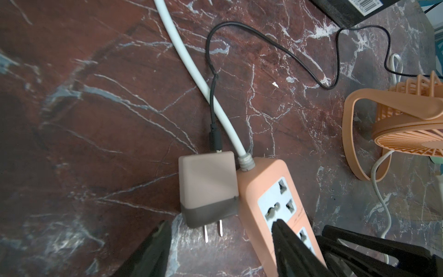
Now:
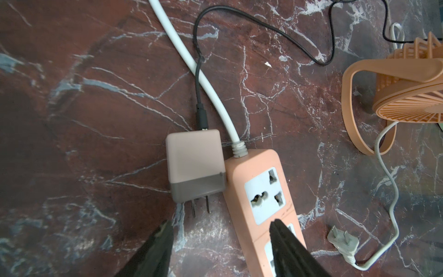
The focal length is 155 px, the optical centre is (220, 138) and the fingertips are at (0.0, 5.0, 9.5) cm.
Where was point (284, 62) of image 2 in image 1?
[291, 83]
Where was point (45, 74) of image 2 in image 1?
[42, 78]
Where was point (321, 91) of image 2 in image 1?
[324, 115]
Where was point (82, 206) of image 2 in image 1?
[69, 225]
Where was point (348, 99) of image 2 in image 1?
[349, 125]
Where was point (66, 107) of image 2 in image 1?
[61, 115]
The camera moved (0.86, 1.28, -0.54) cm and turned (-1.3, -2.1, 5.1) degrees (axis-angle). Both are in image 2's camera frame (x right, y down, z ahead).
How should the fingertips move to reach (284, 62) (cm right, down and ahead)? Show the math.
In image 1: (291, 83)
Lens distortion: small
With the camera's turn undone = (291, 83) rotated by (1.3, 2.1, -5.1) degrees = (293, 71)
Disparity in x = 293 - 284 = 9 px, too small to triangulate
Depth by eye ≈ 18.9 cm
Right of the camera ≈ 7.8 cm
Down from the camera ≈ -8.6 cm
Offset = (right, down, depth) - fingertips = (7.8, -8.6, 18.9) - (0.0, 5.0, 9.5) = (7.8, -13.6, 9.4) cm
Between the fingers? no
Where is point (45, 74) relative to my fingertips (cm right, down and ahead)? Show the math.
In image 1: (42, 78)
Lens distortion: small
With the camera's turn undone = (42, 78) rotated by (1.3, 2.1, -5.1) degrees = (49, 92)
Disparity in y = 92 - 74 = 18 px
Pixels from centre = 92 - 138 = -46 px
Depth = (focal length * move down - pixels from centre * move ahead) / disparity = (155 * 1.28 - (-46) * (-0.54)) / 18 = (198.4 - 24.84) / 18 = 173.56 / 18 = 9.6 cm
Right of the camera ≈ -10.9 cm
Down from the camera ≈ -3.7 cm
Offset = (right, down, depth) - fingertips = (-10.9, -3.7, 9.6) - (0.0, 5.0, 9.5) = (-10.9, -8.7, 0.1) cm
Between the fingers? no
